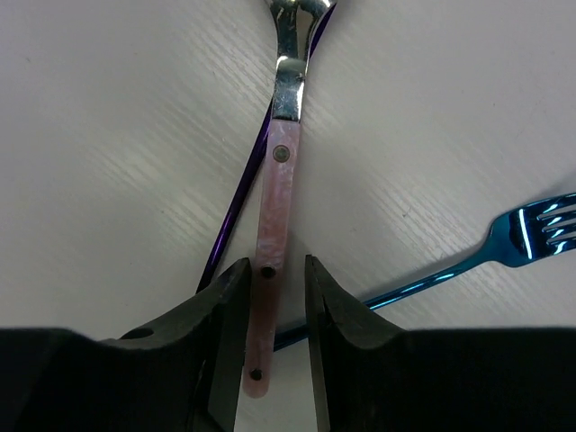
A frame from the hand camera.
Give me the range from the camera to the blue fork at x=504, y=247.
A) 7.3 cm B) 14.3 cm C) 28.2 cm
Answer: B)
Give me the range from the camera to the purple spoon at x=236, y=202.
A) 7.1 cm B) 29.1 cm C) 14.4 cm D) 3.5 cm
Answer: C)
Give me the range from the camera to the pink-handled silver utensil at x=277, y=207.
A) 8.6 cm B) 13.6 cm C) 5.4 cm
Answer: B)
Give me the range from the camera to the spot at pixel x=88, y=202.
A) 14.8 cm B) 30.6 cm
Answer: A)
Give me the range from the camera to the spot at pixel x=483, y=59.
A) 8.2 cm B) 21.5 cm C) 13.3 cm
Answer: C)
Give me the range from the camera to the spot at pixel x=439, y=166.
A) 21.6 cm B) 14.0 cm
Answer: B)
